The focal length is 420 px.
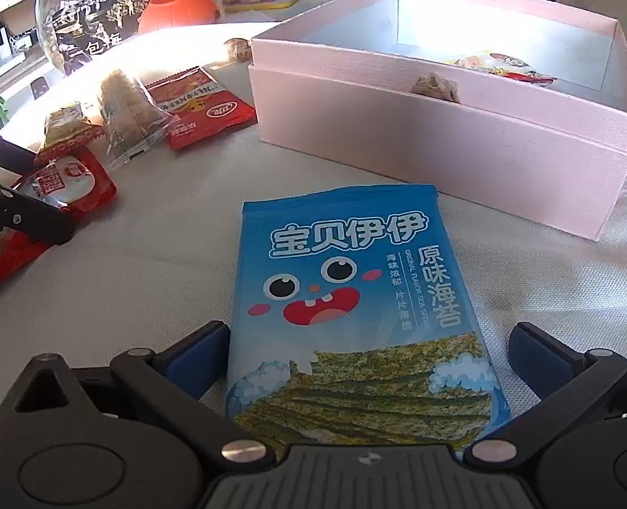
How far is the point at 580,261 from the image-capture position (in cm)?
15.8

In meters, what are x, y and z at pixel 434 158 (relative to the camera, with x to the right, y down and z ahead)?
(0.056, -0.045, 0.188)

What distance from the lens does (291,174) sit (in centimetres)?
22.2

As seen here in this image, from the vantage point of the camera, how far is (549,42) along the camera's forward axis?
0.267 metres

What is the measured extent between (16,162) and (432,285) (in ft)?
0.833

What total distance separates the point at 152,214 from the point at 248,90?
0.472ft

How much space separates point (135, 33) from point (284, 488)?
857 millimetres

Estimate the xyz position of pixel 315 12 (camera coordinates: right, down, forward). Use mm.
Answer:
(-3, -154, 240)

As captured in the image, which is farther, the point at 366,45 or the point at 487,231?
the point at 366,45

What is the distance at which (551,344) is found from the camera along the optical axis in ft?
0.324

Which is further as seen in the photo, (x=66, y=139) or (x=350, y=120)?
(x=66, y=139)

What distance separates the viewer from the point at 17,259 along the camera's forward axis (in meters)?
0.185

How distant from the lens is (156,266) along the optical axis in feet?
0.600

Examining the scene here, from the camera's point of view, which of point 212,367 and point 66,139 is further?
point 66,139

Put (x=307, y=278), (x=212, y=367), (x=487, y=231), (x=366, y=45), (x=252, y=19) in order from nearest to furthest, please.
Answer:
(x=212, y=367) → (x=307, y=278) → (x=487, y=231) → (x=366, y=45) → (x=252, y=19)

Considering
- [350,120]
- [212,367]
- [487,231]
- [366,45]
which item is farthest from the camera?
[366,45]

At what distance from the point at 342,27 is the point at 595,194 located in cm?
20.8

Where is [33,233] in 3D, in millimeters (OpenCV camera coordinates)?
(-144, -8, 183)

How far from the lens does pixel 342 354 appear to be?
0.125m

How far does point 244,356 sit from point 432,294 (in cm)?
6.4

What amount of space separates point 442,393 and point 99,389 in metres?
0.087

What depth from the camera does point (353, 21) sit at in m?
0.277

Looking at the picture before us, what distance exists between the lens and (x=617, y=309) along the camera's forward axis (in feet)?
0.453
